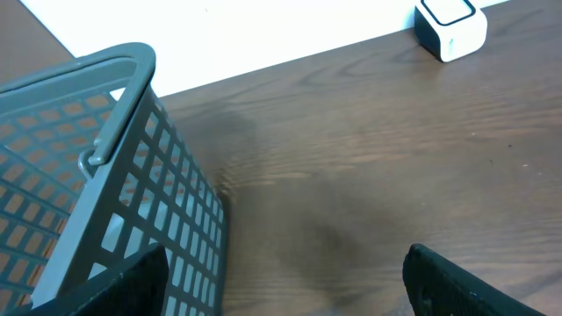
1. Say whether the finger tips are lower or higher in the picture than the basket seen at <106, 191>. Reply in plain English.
The finger tips are lower in the picture.
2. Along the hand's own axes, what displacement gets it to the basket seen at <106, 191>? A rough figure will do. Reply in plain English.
Move 11 cm to the left, 3 cm down and 8 cm forward.
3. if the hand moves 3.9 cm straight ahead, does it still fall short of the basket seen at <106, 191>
yes
